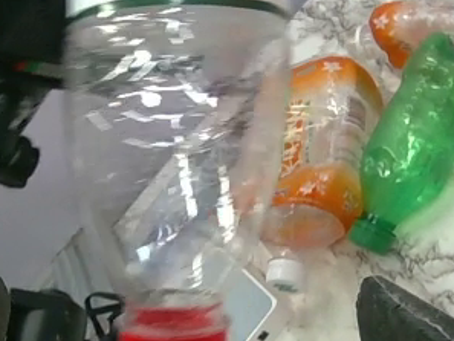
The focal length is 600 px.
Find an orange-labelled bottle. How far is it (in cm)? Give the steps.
Location: (337, 101)
Opposite edges: (301, 289), (343, 56)
Apparent size = √((343 − 301)² + (289 − 56)²) = 237 px
Actual size ≈ 19.1 cm
Distance from the camera = focal length × actual size ÷ apparent size = 600 × 19.1 ÷ 237 = 48.4 cm
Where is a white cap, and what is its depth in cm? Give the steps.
Location: (285, 271)
Opposite edges: (266, 275), (304, 275)
Apparent size = 304 − 266 = 38 px
Actual size ≈ 2.8 cm
Distance from the camera = focal length × actual size ÷ apparent size = 600 × 2.8 ÷ 38 = 44.2 cm
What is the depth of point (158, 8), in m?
0.140
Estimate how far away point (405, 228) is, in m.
0.438
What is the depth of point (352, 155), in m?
0.440
